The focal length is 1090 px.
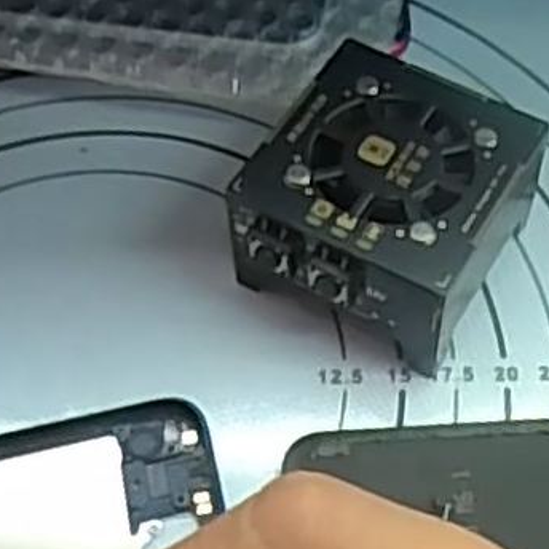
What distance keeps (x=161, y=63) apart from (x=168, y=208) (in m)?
0.039

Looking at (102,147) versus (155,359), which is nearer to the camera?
(155,359)

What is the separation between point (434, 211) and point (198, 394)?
70 mm

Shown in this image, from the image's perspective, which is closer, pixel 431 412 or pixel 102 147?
pixel 431 412

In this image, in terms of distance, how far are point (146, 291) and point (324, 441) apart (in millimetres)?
61

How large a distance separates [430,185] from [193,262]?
2.64 inches

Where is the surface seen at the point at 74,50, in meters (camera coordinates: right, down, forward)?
(-0.052, -0.059, 0.295)

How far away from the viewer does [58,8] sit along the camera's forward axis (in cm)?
30.2

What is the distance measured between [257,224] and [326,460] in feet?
0.183

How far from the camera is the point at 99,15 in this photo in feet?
0.987

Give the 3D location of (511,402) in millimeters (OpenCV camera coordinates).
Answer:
(57, 31, 255)

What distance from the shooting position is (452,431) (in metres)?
0.250

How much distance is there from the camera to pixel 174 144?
0.299m

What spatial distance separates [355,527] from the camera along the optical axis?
0.391ft

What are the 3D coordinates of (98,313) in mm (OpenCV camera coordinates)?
(-43, 10, 274)

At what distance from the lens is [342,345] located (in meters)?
0.266

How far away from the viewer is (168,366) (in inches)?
10.35

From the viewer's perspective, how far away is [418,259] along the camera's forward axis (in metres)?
0.233

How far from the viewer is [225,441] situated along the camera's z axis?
250 mm
